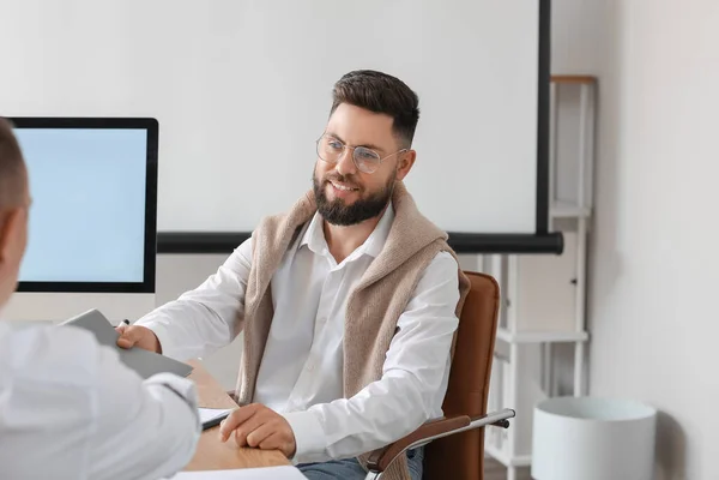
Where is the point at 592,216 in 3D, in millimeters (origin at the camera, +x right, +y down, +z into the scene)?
(771, -77, 3580)

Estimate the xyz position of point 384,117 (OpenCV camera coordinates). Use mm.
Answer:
(47, -237, 2092)

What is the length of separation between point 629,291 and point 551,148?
61 cm

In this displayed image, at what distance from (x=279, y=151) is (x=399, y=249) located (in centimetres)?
138

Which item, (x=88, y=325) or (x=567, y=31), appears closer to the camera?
(x=88, y=325)

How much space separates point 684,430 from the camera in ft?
9.92

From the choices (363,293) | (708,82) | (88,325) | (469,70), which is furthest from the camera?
(469,70)

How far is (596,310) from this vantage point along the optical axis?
3.54 meters

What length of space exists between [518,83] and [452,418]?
1727mm

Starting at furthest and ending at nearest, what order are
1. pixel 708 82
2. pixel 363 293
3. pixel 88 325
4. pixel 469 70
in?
pixel 469 70 → pixel 708 82 → pixel 363 293 → pixel 88 325

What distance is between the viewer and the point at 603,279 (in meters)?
3.49

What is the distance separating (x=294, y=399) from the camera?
205cm

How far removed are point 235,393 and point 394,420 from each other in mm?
537

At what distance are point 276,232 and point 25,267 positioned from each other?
50 cm

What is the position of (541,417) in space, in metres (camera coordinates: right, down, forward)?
(0.52, 0.50, 3.07)

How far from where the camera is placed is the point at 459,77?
338 cm

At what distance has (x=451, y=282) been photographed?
2014mm

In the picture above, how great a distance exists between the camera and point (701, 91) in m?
2.91

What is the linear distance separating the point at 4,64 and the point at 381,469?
2050 mm

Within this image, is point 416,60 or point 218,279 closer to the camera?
point 218,279

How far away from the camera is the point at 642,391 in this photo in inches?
128

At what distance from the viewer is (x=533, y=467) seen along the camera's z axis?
3.13m

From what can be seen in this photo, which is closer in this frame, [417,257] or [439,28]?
[417,257]
